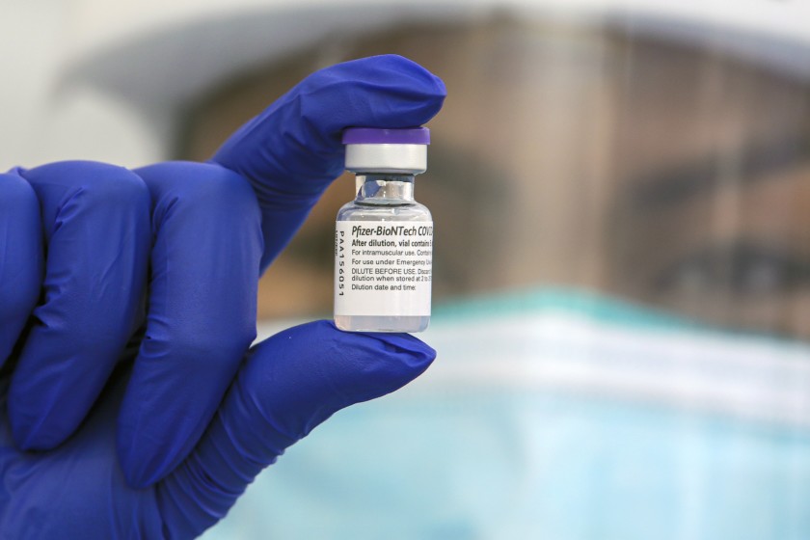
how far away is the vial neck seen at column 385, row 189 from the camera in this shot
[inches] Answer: That's 9.6 inches.
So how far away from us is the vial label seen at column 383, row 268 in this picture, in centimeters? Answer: Maybe 23.5 centimeters.
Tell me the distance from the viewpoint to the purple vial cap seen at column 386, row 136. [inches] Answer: Maybe 9.5 inches.
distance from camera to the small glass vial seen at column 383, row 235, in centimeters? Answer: 23.5 centimeters or so.
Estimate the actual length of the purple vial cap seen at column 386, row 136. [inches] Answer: 0.6 inches.
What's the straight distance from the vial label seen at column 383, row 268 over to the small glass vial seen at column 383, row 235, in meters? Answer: About 0.006 meters.
